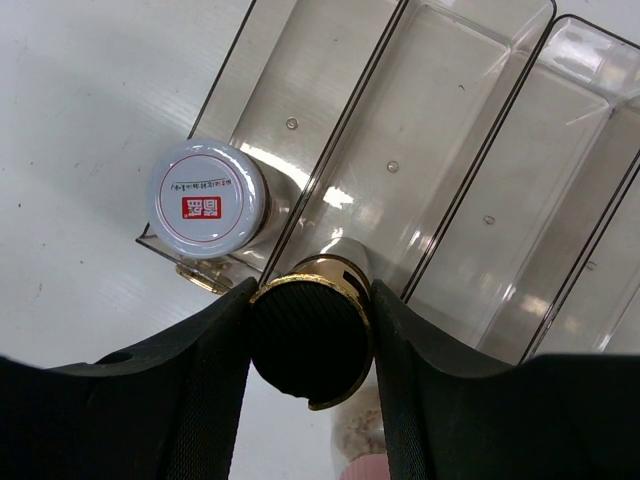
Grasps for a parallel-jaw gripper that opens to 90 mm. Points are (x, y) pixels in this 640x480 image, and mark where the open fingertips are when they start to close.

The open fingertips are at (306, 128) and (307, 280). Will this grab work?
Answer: No

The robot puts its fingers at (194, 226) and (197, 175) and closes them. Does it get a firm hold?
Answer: No

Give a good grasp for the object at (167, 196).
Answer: [[216, 271], [227, 127]]

